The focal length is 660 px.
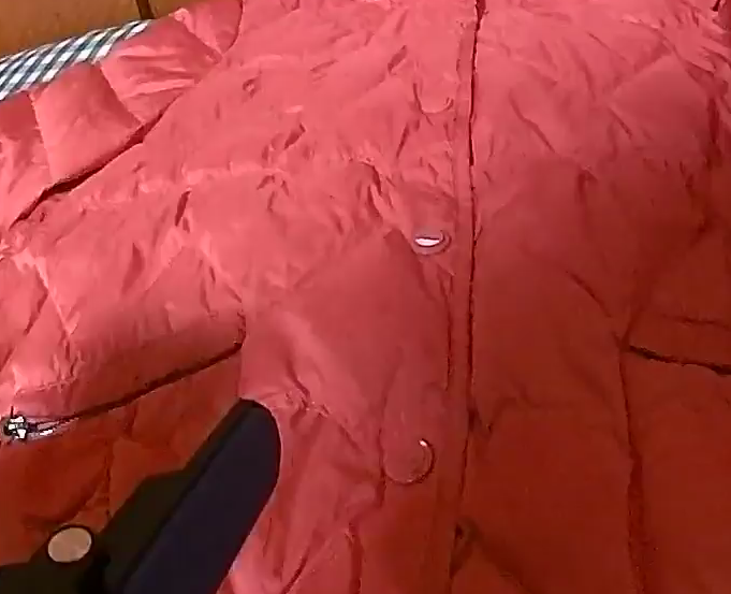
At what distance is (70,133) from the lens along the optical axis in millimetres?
417

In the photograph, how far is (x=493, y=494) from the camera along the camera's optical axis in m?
0.179

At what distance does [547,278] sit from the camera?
23.4cm

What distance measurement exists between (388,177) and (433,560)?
0.179 metres

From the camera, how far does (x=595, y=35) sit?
347 millimetres

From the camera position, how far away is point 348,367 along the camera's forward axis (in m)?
0.226

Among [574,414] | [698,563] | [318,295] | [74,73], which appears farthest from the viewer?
[74,73]

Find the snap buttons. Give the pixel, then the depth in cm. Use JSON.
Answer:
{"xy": [410, 459], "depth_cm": 19.8}

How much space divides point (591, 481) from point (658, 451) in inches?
0.88

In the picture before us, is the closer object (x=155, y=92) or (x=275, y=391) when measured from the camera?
(x=275, y=391)

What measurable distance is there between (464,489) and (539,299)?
3.08 inches

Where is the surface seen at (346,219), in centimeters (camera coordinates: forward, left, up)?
(28.2, 0.9, 3.3)

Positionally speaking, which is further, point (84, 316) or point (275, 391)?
point (84, 316)

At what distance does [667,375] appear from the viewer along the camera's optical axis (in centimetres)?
19.3

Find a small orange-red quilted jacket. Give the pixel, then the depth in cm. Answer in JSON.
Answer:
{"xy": [508, 191], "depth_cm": 27.2}

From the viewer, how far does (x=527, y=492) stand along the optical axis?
175mm

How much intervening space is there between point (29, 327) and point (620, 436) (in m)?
0.269

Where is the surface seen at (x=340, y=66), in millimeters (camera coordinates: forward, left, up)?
(391, 19, 141)

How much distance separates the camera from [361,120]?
33.4cm
